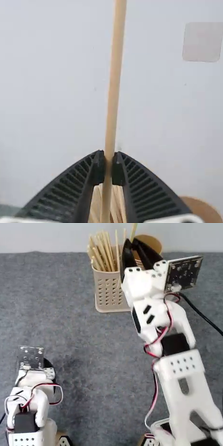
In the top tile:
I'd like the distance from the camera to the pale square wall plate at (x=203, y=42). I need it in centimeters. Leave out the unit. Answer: 33.3
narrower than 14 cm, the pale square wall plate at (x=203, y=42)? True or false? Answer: true
